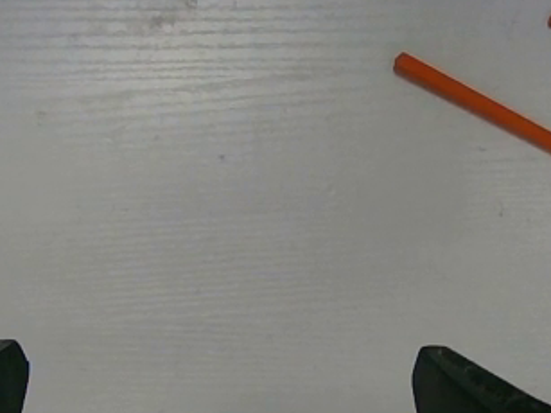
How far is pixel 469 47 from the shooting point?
28.2 cm

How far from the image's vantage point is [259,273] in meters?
0.280

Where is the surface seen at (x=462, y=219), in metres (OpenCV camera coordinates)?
(0.073, 0.006, 0.280)

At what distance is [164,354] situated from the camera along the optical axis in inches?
11.00

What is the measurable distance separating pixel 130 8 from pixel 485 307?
184mm

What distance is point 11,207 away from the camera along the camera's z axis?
0.927 feet

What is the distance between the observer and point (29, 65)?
0.285 m

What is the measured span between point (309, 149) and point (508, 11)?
0.305 ft

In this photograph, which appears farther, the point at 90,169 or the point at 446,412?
the point at 90,169

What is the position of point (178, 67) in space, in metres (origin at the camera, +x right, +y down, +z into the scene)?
(-0.039, -0.055, 0.284)

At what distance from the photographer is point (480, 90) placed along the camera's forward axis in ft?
0.924

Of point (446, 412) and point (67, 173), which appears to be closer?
point (446, 412)

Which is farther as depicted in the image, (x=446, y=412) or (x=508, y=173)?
(x=508, y=173)

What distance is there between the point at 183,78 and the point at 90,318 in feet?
0.341

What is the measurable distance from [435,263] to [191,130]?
11.0 centimetres

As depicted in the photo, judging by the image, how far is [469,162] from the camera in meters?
0.281

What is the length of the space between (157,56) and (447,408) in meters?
0.200

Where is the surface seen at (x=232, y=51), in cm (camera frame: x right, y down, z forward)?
(-1.7, -6.1, 28.4)

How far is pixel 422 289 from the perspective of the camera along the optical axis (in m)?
0.279

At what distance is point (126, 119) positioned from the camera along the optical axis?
28.3cm

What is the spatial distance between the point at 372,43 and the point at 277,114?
0.046 m
